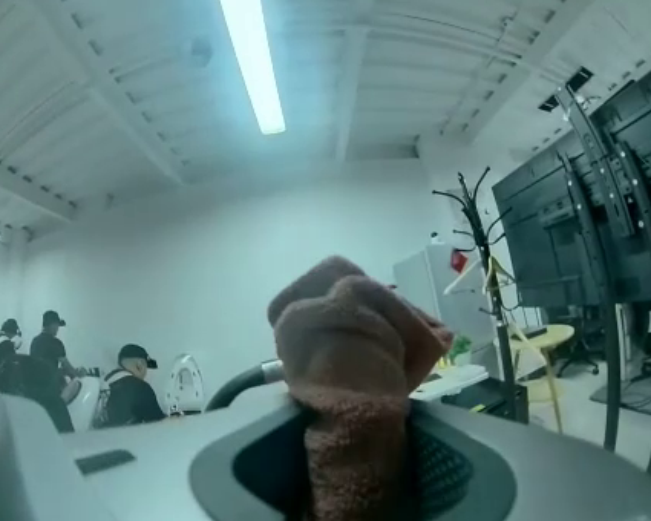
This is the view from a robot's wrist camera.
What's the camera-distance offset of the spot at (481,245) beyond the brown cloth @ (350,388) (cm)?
about 85 cm
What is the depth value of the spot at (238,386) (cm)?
about 14 cm
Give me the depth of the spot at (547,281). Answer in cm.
about 75 cm
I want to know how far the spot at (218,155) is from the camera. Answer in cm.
about 223 cm
